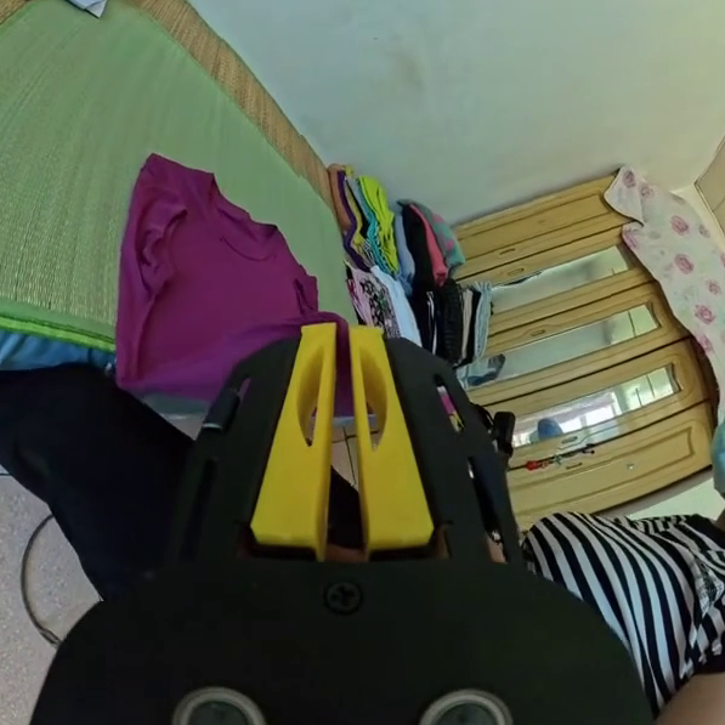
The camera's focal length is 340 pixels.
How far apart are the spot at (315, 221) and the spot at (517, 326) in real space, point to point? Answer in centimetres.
around 157.9 centimetres

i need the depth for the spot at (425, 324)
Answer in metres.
around 1.912 metres

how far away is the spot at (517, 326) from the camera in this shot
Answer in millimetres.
around 2178 millimetres

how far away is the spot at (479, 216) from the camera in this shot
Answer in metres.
around 2.392 metres

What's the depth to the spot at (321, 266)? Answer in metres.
around 1.182 metres

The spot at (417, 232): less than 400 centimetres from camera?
yep

